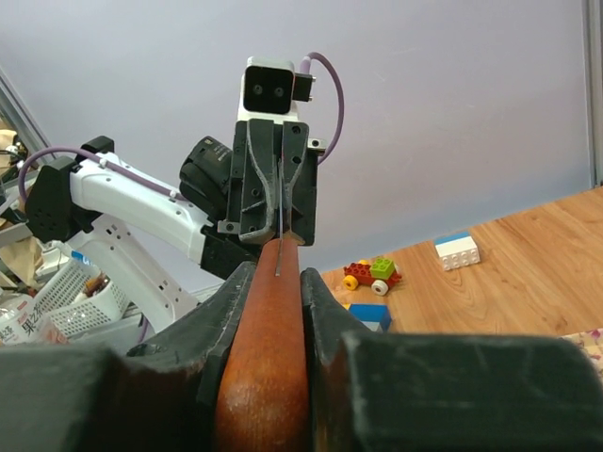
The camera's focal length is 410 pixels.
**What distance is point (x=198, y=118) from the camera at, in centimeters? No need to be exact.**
77 cm.

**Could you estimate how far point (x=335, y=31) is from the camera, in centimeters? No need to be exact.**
70 cm.

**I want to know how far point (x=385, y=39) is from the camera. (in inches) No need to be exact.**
28 in.

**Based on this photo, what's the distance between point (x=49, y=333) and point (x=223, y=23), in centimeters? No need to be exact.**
74 cm.

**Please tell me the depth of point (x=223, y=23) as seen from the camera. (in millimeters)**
694 mm.

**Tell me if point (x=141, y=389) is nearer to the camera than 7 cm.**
Yep.

